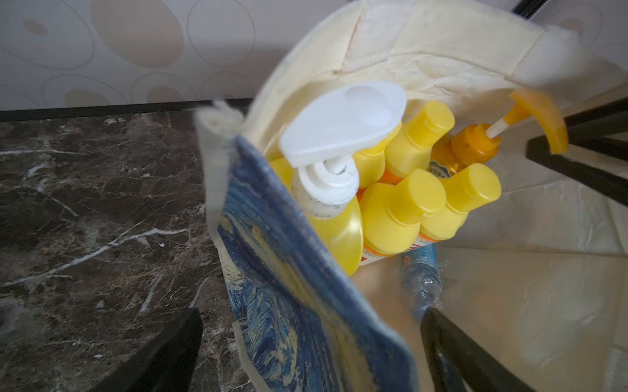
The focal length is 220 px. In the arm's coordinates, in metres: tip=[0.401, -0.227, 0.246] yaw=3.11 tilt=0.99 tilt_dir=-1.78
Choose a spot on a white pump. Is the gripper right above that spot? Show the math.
White pump: at (340, 125)
Going straight down, the gripper lands at: (311, 319)
Gap right in the image ≈ -0.004 m
Gap up in the image ≈ 0.053 m
Image right, in the arm's axes = (cos(yaw), sin(yaw)) = (cos(3.11), sin(3.11)) = (-1.000, 0.032)
Image up, in the arm's axes = (-sin(yaw), cos(yaw)) = (-0.032, -1.000)
Move = gap right × image right + gap up × image up = -0.004 × (-1.000, 0.032) + 0.053 × (-0.032, -1.000) = (0.002, -0.053) m
Goal = tip + move = (0.401, -0.227) + (0.002, -0.053) = (0.403, -0.280) m
Distance to move = √(0.002² + (-0.053)²) = 0.053 m
Lined up (within 0.02 m)? 0.053 ≥ 0.02, so no
